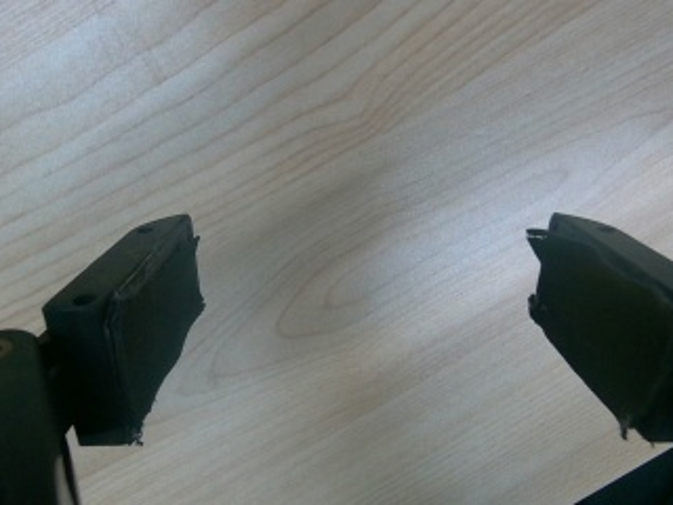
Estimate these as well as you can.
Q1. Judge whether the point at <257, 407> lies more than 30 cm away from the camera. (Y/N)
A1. N

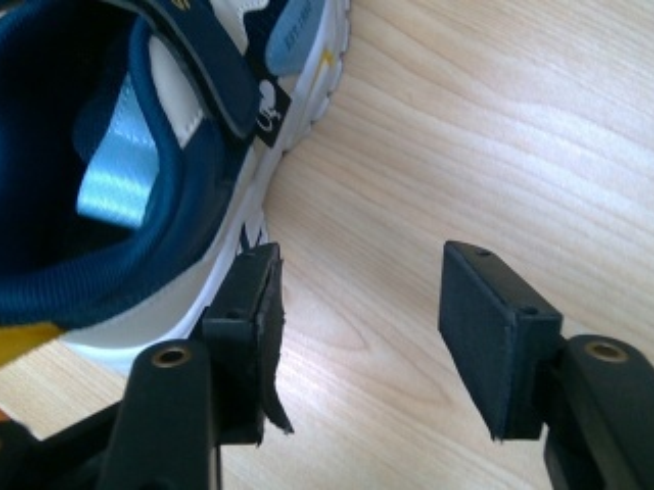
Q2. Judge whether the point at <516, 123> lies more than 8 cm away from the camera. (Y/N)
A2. Y

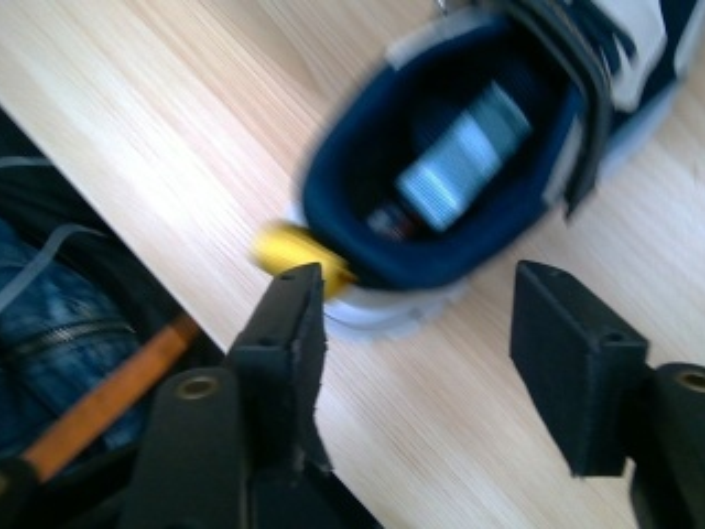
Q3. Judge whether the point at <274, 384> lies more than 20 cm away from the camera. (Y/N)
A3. N

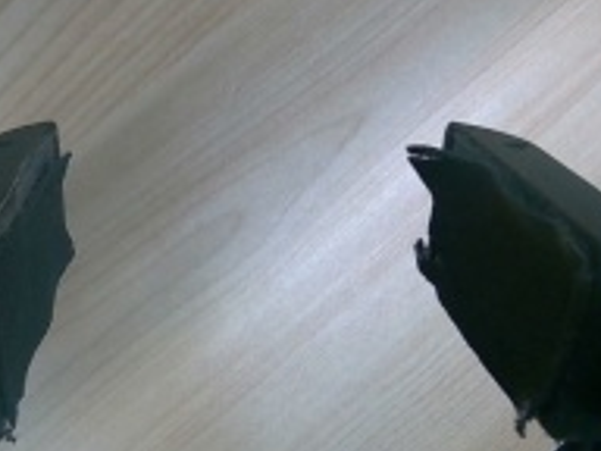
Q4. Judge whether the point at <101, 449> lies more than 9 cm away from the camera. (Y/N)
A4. Y

